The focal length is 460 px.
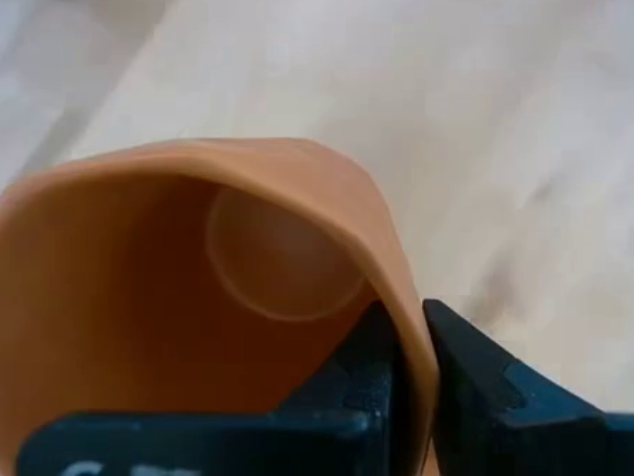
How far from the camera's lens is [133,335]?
4.98 inches

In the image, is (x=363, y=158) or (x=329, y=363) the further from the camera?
(x=363, y=158)

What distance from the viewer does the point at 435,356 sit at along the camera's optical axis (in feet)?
0.262

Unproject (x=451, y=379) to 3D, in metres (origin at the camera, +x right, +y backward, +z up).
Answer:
(0.022, -0.073, -0.023)

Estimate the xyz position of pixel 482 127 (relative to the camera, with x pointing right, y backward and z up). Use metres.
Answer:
(0.101, -0.271, 0.068)

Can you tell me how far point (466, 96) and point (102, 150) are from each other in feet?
0.676

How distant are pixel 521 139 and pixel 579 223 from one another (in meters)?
0.072

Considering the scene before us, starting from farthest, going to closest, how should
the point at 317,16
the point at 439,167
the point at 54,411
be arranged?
1. the point at 439,167
2. the point at 317,16
3. the point at 54,411

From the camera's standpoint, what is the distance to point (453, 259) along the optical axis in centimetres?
28.3

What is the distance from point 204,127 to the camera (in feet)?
0.831

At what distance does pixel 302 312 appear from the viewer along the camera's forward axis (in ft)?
0.539

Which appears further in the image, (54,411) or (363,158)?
(363,158)

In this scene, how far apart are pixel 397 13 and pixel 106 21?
15.3 cm

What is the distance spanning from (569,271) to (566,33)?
15.3cm

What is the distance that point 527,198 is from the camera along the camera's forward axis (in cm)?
28.2

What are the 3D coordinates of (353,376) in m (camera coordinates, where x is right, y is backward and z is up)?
(0.006, -0.068, -0.021)

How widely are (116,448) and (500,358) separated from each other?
58mm

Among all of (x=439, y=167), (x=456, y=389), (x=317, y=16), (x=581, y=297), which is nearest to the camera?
(x=456, y=389)

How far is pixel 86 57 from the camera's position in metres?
0.241

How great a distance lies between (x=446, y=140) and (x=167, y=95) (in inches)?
6.26

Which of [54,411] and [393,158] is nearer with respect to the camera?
[54,411]

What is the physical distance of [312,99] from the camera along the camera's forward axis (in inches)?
10.12

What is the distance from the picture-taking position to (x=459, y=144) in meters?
0.271
